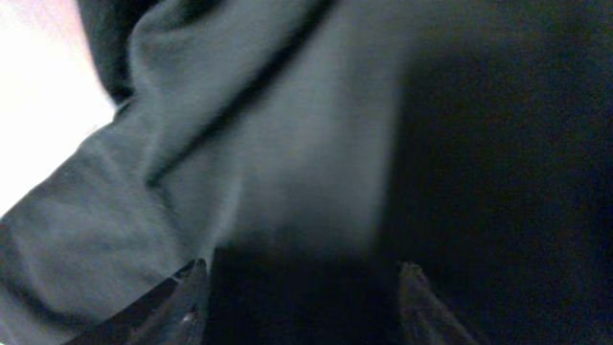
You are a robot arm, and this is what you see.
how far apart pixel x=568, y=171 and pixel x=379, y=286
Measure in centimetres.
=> 6.6 centimetres
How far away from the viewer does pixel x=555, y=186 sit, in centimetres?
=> 9.2 centimetres
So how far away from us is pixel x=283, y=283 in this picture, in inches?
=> 4.3 inches
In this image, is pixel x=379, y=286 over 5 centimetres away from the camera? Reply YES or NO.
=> YES
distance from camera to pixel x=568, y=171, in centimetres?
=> 9.1 centimetres
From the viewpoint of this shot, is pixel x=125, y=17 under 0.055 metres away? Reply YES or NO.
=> NO
